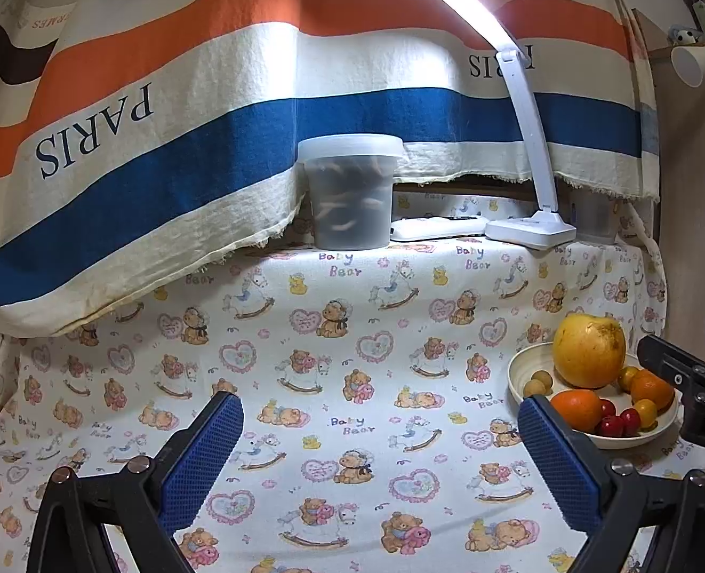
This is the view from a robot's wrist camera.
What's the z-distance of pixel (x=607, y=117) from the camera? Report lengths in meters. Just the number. 0.258
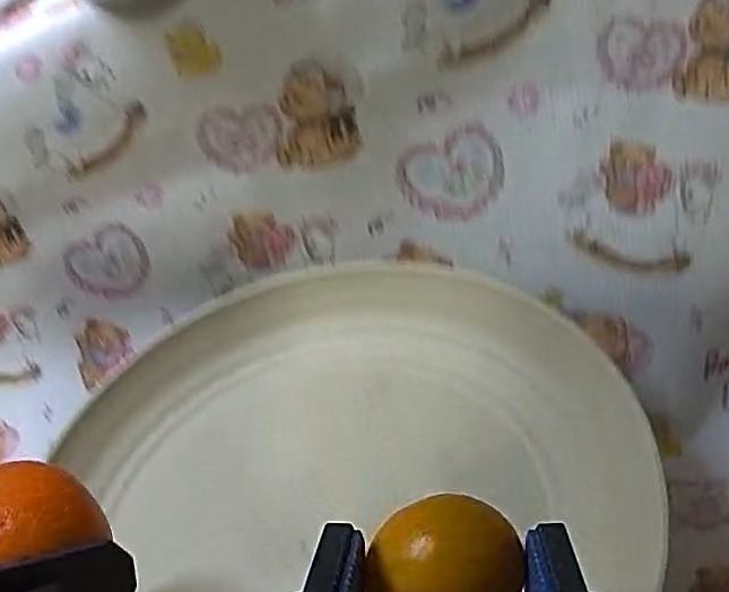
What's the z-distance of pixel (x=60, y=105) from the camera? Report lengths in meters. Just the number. 0.209
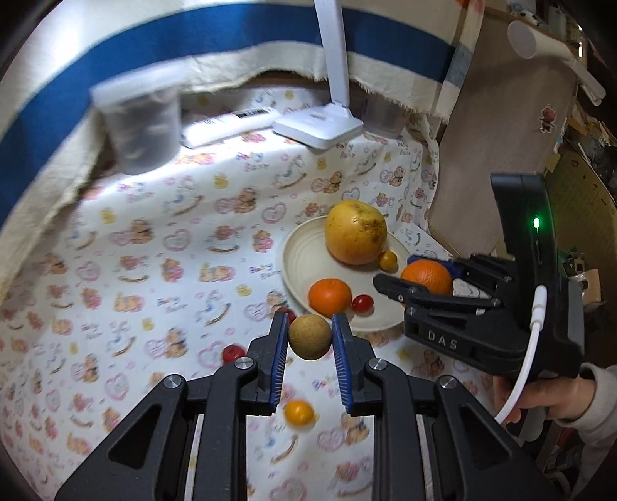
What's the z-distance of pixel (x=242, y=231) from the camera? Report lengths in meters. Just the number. 0.303
